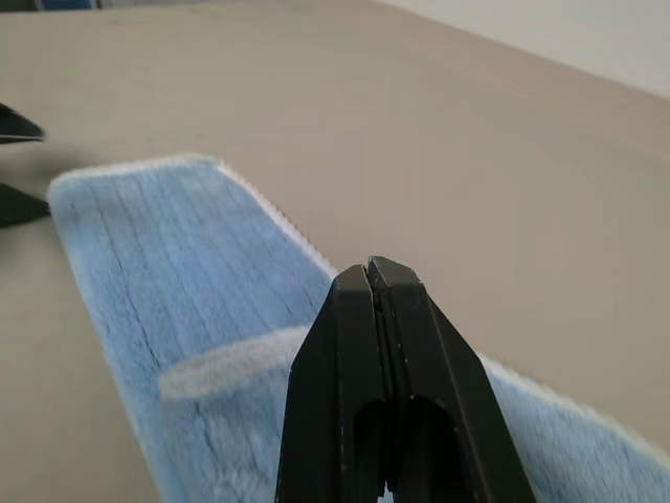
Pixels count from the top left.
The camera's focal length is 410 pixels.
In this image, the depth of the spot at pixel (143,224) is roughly 23 cm.
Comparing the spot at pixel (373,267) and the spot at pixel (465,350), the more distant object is the spot at pixel (373,267).
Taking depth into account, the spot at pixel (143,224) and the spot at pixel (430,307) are 20 cm apart.
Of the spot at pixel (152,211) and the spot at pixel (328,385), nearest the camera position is the spot at pixel (328,385).
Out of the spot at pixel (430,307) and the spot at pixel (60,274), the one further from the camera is the spot at pixel (60,274).
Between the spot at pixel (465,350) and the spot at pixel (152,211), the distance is 22 cm.
